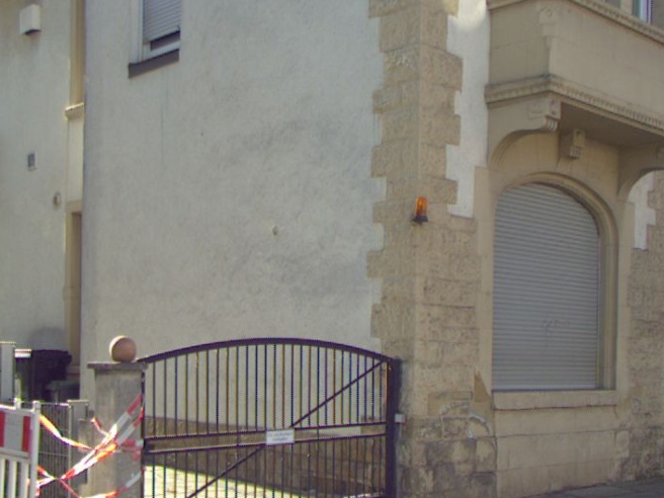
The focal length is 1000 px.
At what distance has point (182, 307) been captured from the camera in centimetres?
1245

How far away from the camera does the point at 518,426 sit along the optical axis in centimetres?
1119

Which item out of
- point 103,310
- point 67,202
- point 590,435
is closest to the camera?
point 590,435

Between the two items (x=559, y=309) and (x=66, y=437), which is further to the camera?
(x=559, y=309)

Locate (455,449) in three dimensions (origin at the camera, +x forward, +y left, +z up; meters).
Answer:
(10.30, -1.24, -1.97)

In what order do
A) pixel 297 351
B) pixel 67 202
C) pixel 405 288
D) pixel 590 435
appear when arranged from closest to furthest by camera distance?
pixel 405 288 < pixel 297 351 < pixel 590 435 < pixel 67 202

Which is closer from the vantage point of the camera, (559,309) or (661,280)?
(559,309)

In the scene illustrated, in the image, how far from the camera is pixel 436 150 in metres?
10.3

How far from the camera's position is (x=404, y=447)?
9.94 m

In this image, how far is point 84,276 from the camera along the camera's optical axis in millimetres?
13888

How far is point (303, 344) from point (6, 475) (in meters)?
4.51

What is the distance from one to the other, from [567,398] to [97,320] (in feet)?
20.4

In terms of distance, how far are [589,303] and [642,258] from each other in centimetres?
106

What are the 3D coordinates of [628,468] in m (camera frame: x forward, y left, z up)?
(12.87, -3.63, -2.64)

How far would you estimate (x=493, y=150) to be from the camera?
11.0 metres

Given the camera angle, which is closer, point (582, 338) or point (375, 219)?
point (375, 219)

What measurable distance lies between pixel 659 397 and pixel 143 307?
679cm

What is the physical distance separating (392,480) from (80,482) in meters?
3.36

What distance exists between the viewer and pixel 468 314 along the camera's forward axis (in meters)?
10.6

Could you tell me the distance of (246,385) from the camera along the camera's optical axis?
11.4 m

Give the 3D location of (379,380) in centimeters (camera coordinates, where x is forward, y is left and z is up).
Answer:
(1028, -46, -129)

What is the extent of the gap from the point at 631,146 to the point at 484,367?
386 centimetres

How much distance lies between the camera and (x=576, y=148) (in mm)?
12097
